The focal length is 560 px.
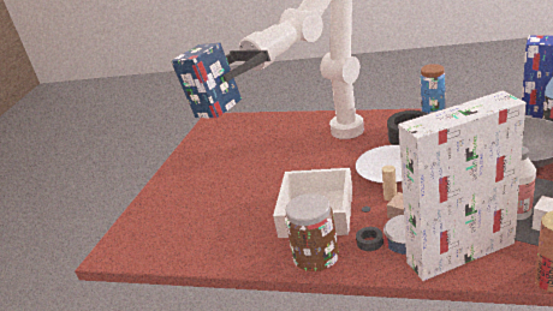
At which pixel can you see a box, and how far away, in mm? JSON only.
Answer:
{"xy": [461, 181], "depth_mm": 864}

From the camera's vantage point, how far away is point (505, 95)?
867mm

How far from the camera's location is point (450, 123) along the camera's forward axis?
82.1 centimetres

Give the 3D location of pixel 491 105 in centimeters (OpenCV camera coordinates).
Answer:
(33.5, -7.9, 84.8)

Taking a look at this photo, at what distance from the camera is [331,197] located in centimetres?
120.3

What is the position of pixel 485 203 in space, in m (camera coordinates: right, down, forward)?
(0.350, 0.080, 0.904)

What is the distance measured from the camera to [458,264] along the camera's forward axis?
94.9cm

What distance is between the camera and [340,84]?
136.1cm

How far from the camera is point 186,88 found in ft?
3.581

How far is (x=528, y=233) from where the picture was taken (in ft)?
3.249

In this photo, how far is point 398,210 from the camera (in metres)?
1.077
